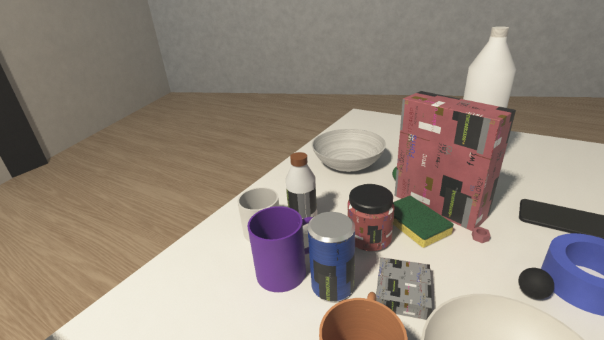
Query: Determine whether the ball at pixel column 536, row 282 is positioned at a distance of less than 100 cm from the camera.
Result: Yes
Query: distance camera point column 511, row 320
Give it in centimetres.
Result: 43.6 cm
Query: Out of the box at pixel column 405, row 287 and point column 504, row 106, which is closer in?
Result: The box at pixel column 405, row 287
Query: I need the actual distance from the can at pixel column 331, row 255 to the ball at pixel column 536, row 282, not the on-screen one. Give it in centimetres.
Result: 28.6 cm
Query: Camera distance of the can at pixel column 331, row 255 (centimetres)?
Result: 46.0 cm
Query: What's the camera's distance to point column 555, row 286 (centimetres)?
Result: 49.5 cm
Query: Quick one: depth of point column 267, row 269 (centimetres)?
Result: 51.1 cm
